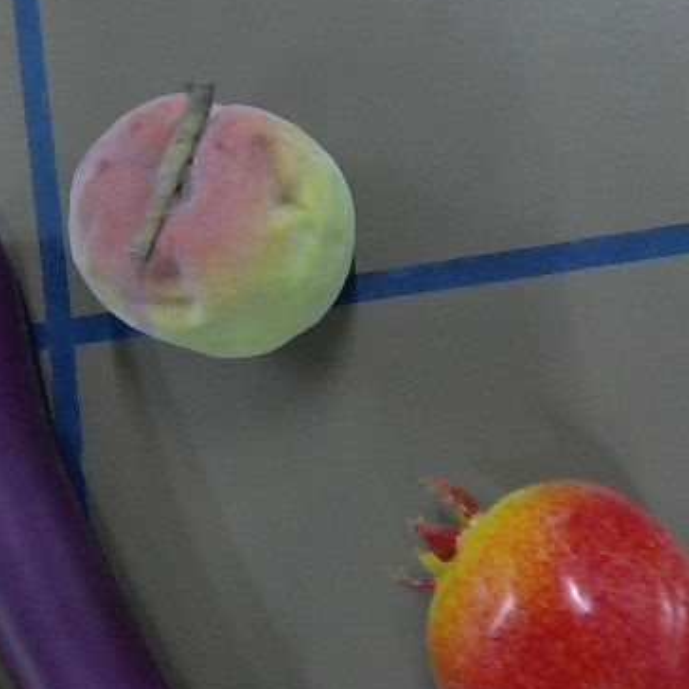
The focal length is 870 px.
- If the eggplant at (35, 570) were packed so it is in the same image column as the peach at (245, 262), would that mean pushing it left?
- no
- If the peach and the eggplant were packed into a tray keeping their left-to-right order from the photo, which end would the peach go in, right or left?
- right
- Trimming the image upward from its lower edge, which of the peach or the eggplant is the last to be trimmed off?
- the peach
